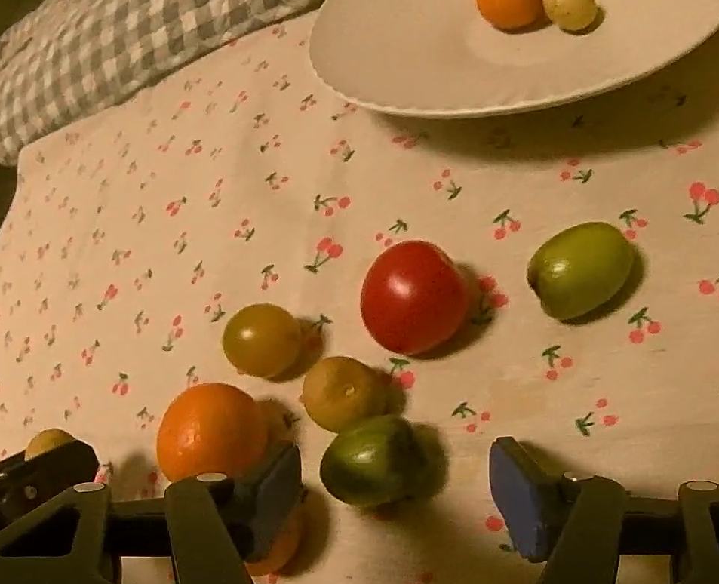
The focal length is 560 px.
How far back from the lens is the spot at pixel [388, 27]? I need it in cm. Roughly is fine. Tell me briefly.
It's about 28 cm away.
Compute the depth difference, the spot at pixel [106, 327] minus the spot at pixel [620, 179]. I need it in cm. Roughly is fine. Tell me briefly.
11 cm farther.
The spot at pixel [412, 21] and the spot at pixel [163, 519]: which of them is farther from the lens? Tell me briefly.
The spot at pixel [412, 21] lies farther out.
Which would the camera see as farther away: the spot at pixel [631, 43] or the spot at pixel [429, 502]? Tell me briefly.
The spot at pixel [631, 43] is deeper.
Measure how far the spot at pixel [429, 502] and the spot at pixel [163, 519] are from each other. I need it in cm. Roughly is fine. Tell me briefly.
It comes to 10 cm.
